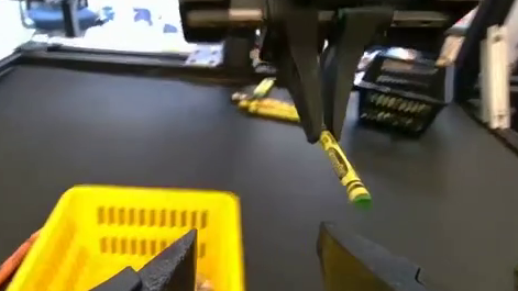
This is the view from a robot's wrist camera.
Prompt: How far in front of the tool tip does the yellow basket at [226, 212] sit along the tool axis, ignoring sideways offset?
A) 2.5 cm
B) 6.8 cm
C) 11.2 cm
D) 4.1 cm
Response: C) 11.2 cm

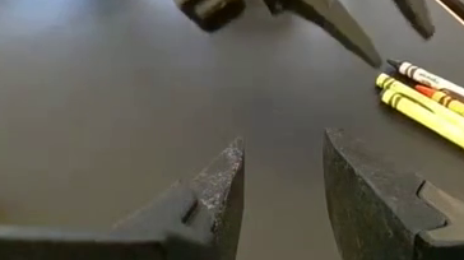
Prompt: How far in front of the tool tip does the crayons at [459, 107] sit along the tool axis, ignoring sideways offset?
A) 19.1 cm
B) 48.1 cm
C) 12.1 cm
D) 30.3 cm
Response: C) 12.1 cm

